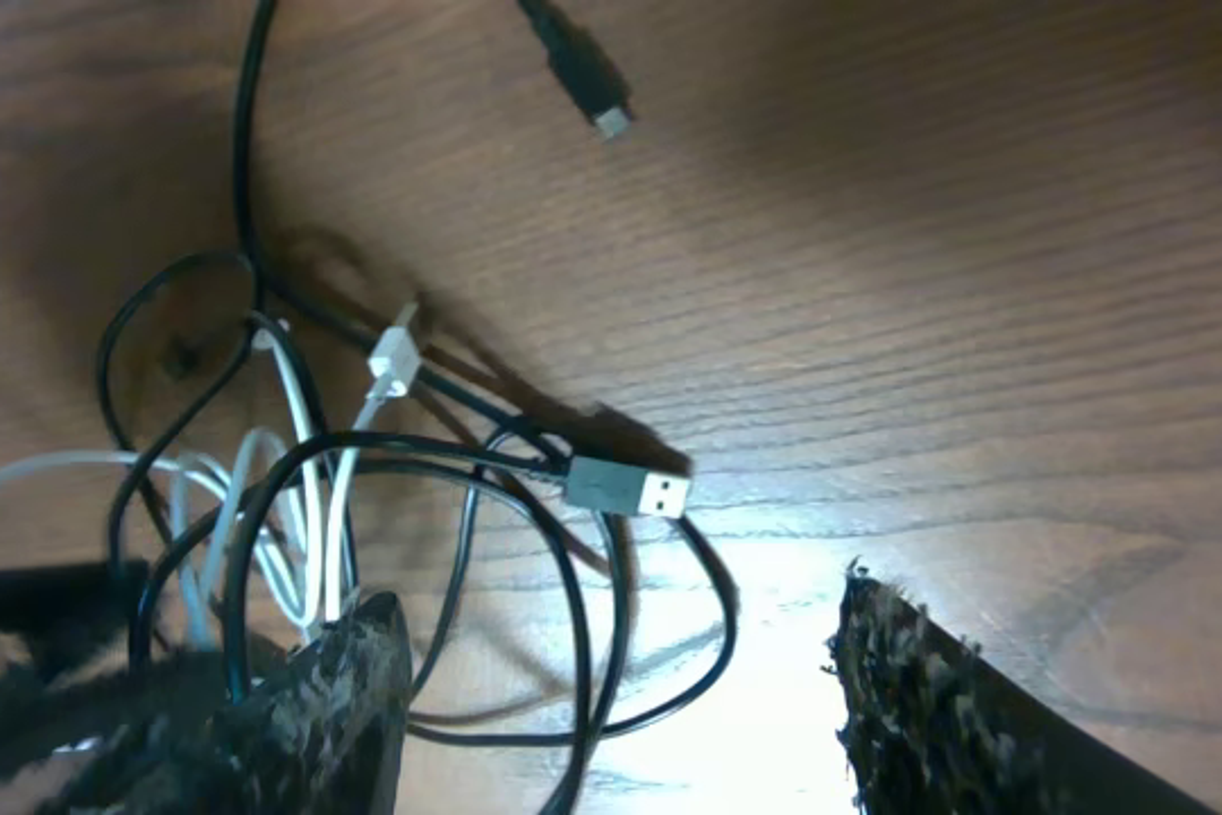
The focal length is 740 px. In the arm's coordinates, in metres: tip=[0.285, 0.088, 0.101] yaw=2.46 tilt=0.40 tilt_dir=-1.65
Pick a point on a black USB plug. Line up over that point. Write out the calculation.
Black USB plug: at (630, 485)
Going straight down, the gripper lands at: (703, 488)
Offset right in the image ≈ -0.019 m
Offset up in the image ≈ 0.001 m
Image right, in the arm's axes = (cos(yaw), sin(yaw)) = (cos(2.46), sin(2.46)) = (-0.777, 0.630)
Image up, in the arm's axes = (-sin(yaw), cos(yaw)) = (-0.630, -0.777)
Move = offset right × image right + offset up × image up = -0.019 × (-0.777, 0.630) + 0.001 × (-0.630, -0.777) = (0.014, -0.013) m
New position = tip + move = (0.285, 0.088) + (0.014, -0.013) = (0.299, 0.075) m
Distance to move = √(0.014² + (-0.013)²) = 0.019 m
Already lined up (within 0.02 m)? 0.019 < 0.02, so yes
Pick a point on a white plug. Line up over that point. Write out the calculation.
White plug: at (392, 358)
Going straight down, the gripper lands at: (703, 488)
Offset right in the image ≈ -0.083 m
Offset up in the image ≈ 0.036 m
Image right, in the arm's axes = (cos(yaw), sin(yaw)) = (cos(2.46), sin(2.46)) = (-0.777, 0.630)
Image up, in the arm's axes = (-sin(yaw), cos(yaw)) = (-0.630, -0.777)
Move = offset right × image right + offset up × image up = -0.083 × (-0.777, 0.630) + 0.036 × (-0.630, -0.777) = (0.042, -0.080) m
New position = tip + move = (0.285, 0.088) + (0.042, -0.080) = (0.327, 0.008) m
Distance to move = √(0.042² + (-0.080)²) = 0.090 m
Already lined up (within 0.02 m)? 0.090 ≥ 0.02, so no
